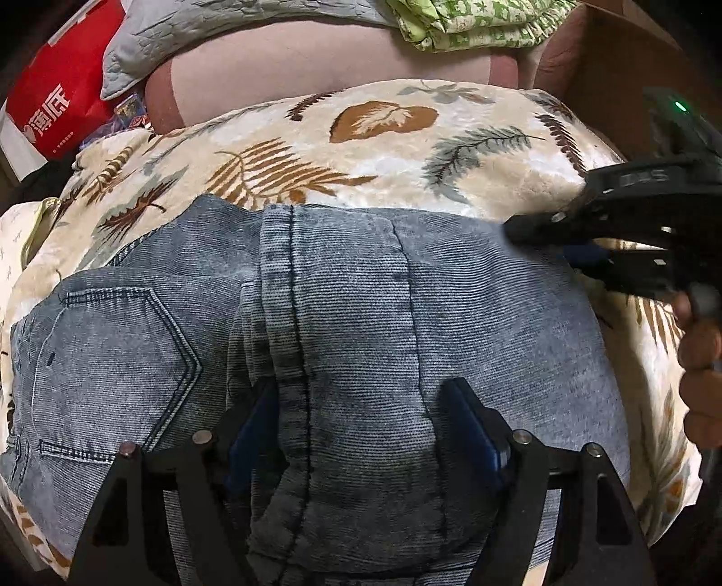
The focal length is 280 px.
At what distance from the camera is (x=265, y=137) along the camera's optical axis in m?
0.260

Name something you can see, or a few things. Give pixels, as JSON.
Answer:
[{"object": "brown box", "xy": [631, 54]}, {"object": "green patterned cloth", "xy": [474, 22]}, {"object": "pink sheet", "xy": [316, 59]}, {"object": "red bag", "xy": [50, 108]}, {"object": "grey quilted cloth", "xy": [180, 35]}]

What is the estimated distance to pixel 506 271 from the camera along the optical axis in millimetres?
128

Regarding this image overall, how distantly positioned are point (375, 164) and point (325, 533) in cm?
25.3

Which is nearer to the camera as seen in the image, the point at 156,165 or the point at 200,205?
the point at 200,205

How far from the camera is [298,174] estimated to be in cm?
20.9

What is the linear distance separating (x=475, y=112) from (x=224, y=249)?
0.363m

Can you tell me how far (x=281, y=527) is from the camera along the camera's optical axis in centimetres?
8.0

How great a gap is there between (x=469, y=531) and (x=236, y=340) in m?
0.130

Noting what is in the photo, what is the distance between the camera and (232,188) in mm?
212

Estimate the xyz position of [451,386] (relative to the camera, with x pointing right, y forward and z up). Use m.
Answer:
(0.036, 0.102, -0.030)

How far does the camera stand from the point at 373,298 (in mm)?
112

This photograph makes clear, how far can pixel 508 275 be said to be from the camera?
127 mm

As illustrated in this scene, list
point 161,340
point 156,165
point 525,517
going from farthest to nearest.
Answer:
point 156,165 > point 161,340 > point 525,517

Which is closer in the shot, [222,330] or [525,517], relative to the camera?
[525,517]

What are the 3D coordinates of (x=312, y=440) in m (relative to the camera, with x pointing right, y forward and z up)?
(-0.018, 0.096, -0.050)

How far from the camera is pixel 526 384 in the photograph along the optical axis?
0.106m

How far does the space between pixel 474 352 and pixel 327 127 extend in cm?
28.1
